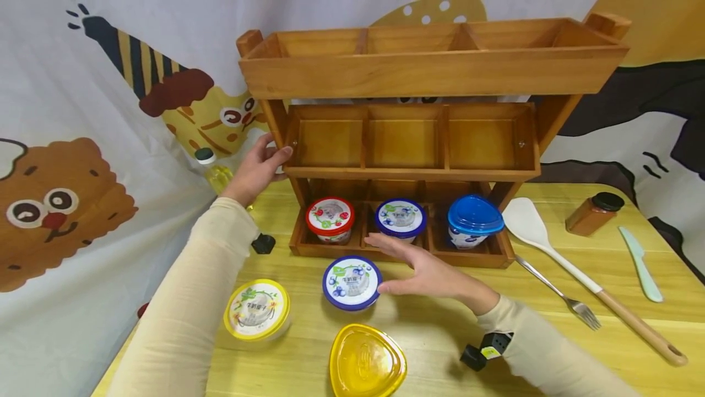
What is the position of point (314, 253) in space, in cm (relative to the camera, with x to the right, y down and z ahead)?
(-7.2, 12.3, 52.4)

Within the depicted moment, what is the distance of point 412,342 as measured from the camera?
1.374ft

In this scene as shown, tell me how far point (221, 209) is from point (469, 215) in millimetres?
406

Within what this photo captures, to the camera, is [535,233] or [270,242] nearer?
[270,242]

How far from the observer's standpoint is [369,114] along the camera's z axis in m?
0.437

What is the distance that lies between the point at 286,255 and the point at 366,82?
0.414m

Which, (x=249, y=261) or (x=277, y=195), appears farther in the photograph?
(x=277, y=195)

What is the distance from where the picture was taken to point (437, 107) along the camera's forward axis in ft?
1.388

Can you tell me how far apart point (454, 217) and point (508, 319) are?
19.8 cm

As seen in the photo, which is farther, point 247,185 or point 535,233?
point 535,233

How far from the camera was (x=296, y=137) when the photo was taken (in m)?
0.467

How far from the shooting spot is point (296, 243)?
51.4 centimetres

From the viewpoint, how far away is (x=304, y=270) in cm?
52.9

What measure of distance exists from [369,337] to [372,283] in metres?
0.097

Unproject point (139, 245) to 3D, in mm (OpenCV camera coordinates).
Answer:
(-387, 94, 473)

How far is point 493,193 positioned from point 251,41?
513 millimetres

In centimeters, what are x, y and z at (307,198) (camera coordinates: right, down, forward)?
(-9.7, -0.2, 58.1)

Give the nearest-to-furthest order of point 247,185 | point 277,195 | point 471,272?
point 247,185
point 471,272
point 277,195

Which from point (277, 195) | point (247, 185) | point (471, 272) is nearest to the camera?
point (247, 185)

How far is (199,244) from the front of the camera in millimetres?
302

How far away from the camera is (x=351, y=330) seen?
339 millimetres

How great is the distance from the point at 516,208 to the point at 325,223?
416 millimetres

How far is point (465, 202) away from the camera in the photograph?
47.8 centimetres
